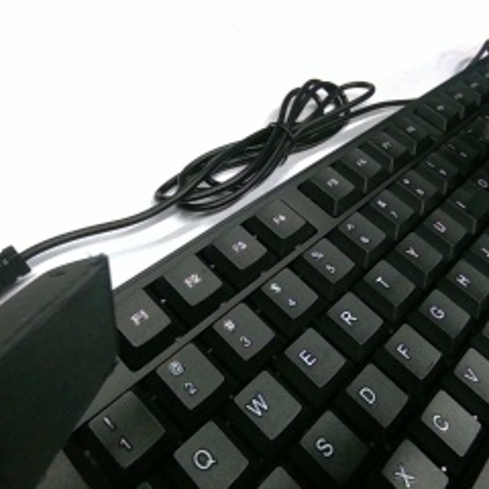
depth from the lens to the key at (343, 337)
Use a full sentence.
The key at (343, 337) lies at roughly 13.2 cm from the camera.
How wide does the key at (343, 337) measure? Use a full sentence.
For the key at (343, 337), the width is 1.6 cm.
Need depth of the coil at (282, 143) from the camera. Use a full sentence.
From the viewpoint of this photo, the coil at (282, 143) is 19.5 cm away.
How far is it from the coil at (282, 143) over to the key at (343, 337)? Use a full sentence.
In the real scene, the coil at (282, 143) and the key at (343, 337) are separated by 9.7 cm, point to point.
